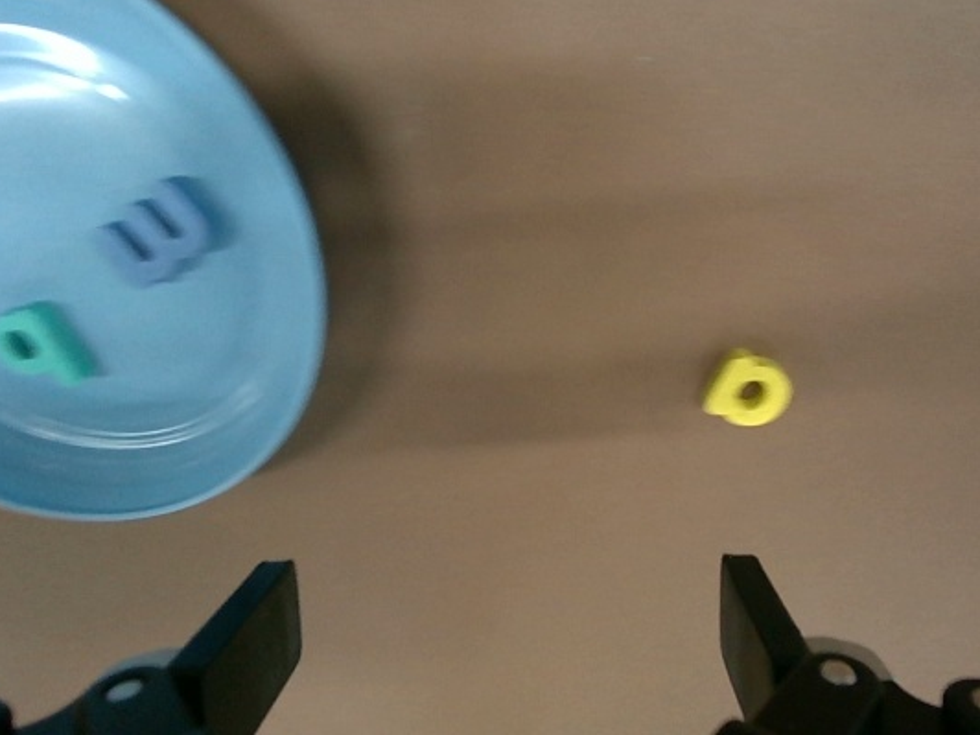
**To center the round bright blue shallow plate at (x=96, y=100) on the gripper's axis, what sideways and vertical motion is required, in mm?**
133 mm to the left; 119 mm up.

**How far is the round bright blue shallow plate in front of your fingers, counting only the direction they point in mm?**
65 mm.

